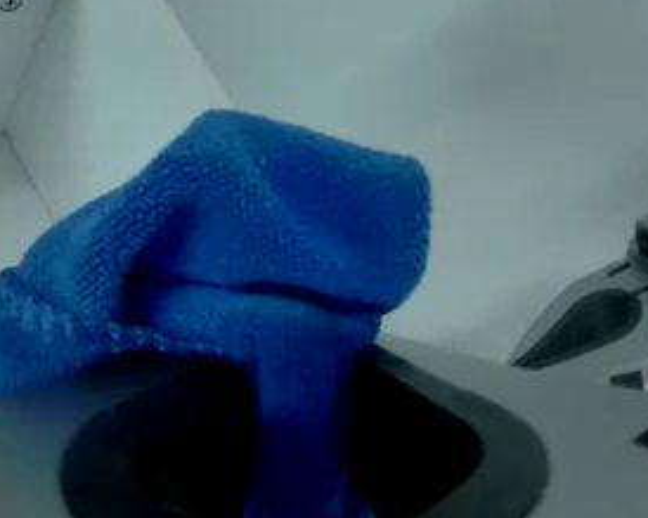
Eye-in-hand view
closest between the blue cloth located at (221, 263) and point (232, 50) = blue cloth located at (221, 263)
further back: point (235, 133) or point (457, 235) = point (457, 235)
depth of point (214, 195) (mm) = 79
nearest pick (point (263, 180), point (308, 50)) = point (263, 180)
point (100, 180) depth from viewpoint (mm) = 240
